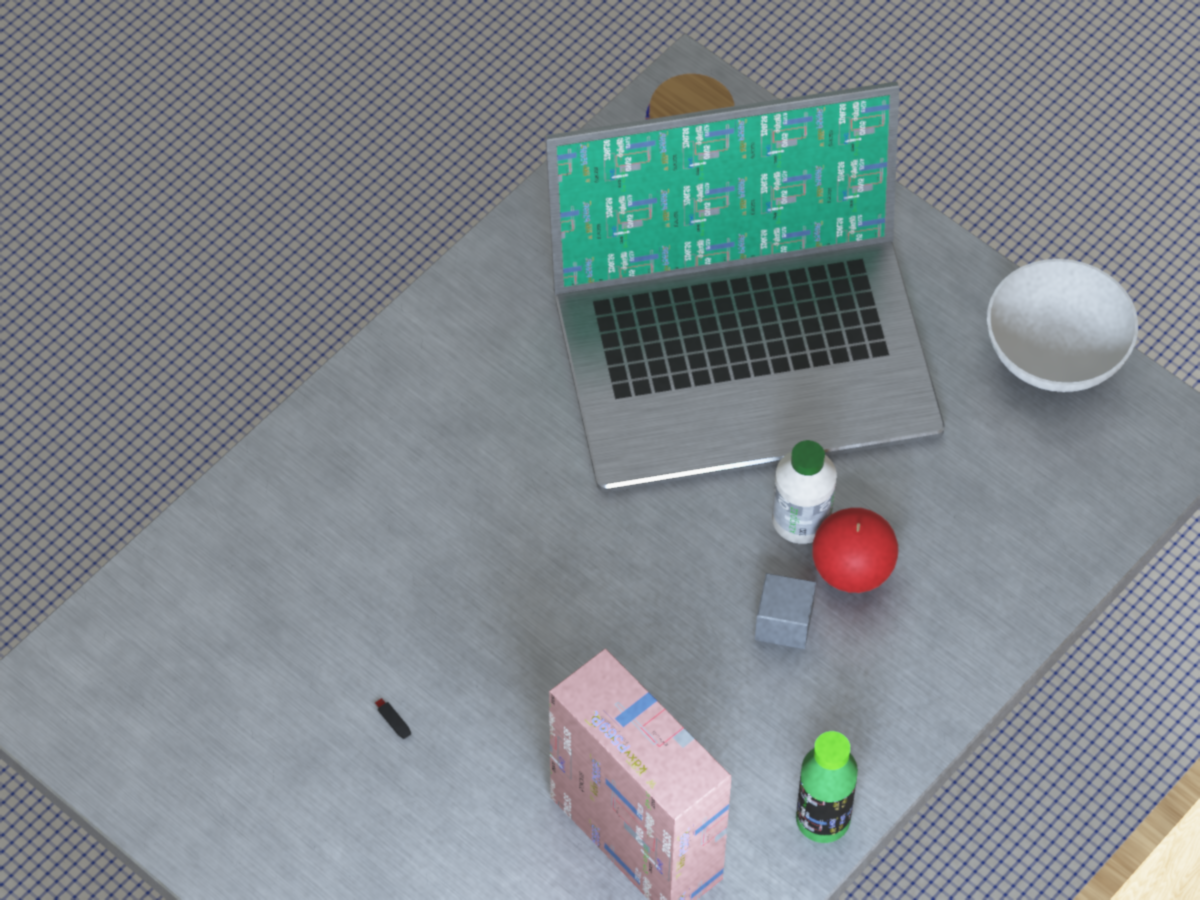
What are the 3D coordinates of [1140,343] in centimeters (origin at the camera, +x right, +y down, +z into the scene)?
(67.1, -13.2, 469.5)

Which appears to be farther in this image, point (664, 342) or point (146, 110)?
point (146, 110)

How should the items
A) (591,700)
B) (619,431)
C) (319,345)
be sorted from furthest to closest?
1. (319,345)
2. (619,431)
3. (591,700)

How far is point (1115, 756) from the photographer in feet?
14.430

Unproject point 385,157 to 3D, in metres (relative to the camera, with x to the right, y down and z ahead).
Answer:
(-0.274, -0.374, 4.835)

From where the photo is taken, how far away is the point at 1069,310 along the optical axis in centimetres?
359.1

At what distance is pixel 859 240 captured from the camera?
361.7cm

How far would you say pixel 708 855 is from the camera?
321.9 centimetres

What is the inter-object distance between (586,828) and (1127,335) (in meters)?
0.714

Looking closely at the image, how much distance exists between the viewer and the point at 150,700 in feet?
11.084

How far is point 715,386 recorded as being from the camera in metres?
3.540

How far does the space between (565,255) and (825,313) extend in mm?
253

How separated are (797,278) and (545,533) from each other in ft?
1.191

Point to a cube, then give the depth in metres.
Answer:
(785, 611), 3.377 metres

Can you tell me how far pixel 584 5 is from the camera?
496.3cm

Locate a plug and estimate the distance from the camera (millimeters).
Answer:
[393,718], 3364 millimeters

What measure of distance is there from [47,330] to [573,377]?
132.8cm

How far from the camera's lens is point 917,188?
189.56 inches

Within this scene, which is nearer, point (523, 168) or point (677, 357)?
point (677, 357)
